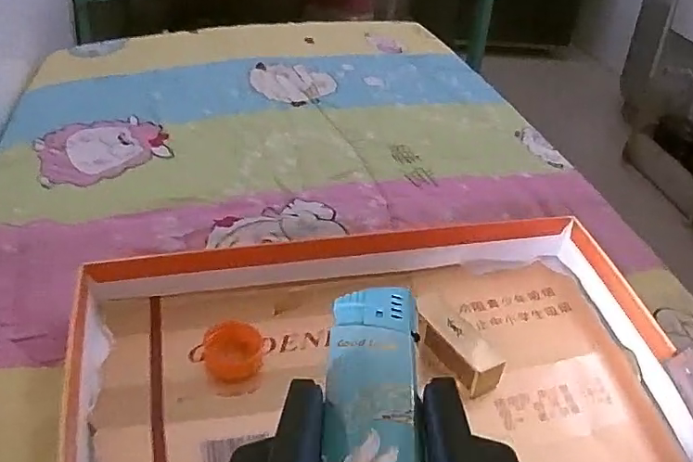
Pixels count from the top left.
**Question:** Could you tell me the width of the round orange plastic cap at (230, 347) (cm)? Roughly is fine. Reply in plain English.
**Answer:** Probably around 3cm.

